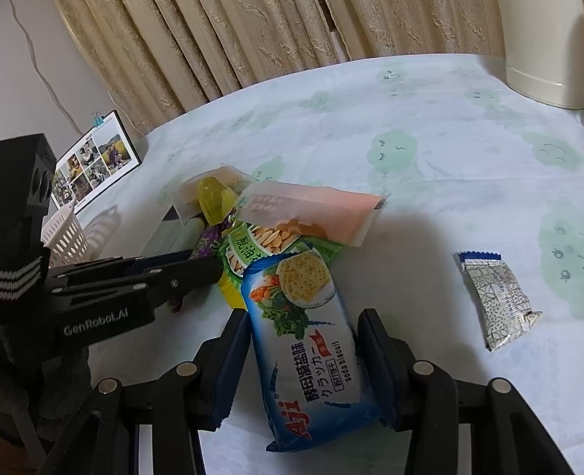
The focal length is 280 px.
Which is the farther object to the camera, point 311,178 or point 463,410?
point 311,178

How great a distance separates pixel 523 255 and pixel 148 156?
0.633m

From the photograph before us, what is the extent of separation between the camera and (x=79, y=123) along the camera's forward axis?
907mm

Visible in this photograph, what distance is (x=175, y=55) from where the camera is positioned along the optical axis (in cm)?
78.1

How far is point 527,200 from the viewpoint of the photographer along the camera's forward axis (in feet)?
0.427

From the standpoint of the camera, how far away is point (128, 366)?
0.161m

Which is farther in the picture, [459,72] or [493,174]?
[459,72]

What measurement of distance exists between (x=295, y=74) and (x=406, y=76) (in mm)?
178

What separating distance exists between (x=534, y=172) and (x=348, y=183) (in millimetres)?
149

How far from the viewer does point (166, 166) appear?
418 millimetres

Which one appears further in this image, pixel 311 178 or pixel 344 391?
pixel 311 178

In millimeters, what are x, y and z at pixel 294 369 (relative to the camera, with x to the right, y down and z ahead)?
(0, 48, 93)

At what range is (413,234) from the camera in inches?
5.94

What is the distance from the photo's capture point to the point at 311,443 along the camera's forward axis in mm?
79

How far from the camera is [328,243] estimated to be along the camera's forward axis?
0.481 ft

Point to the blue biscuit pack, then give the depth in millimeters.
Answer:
(305, 331), 102 millimeters

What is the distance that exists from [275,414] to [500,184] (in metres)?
0.190

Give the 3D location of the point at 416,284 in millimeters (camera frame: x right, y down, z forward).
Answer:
(63, 24, 129)
